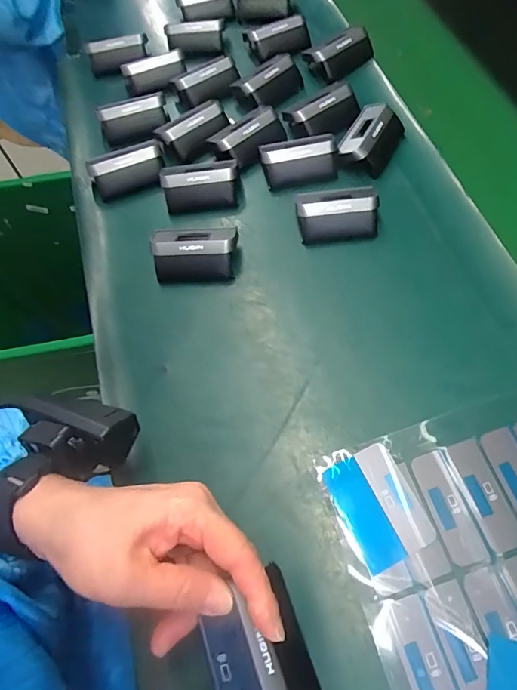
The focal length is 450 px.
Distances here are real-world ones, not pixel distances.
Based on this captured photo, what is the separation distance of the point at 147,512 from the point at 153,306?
20.4 centimetres

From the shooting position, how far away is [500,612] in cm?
27.1

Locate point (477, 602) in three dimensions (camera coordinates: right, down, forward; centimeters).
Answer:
(13.4, 15.6, 27.5)

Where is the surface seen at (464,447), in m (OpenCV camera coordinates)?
(0.146, 0.072, 0.315)

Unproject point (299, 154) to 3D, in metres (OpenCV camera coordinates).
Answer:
(0.039, -0.183, 0.426)

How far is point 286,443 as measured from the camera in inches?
13.05

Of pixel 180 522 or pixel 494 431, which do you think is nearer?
pixel 180 522

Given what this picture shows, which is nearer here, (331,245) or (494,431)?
(494,431)

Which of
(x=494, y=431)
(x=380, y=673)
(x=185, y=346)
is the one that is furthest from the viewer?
(x=185, y=346)

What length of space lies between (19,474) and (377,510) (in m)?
0.221

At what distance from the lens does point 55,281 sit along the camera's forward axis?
87.0cm

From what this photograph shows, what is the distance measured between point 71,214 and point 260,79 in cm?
42.9

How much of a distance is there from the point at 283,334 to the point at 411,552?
7.07 inches

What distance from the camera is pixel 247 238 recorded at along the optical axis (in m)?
0.420

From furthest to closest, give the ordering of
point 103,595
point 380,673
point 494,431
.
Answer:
point 494,431, point 380,673, point 103,595

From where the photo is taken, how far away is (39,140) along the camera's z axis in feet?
3.045

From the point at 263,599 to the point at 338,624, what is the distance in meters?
0.087

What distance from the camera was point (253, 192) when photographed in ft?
1.443

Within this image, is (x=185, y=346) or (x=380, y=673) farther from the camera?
(x=185, y=346)

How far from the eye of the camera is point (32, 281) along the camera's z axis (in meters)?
0.861

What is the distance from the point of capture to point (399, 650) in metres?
0.271

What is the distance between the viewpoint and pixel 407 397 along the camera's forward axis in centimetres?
33.4

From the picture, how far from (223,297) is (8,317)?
0.670 meters
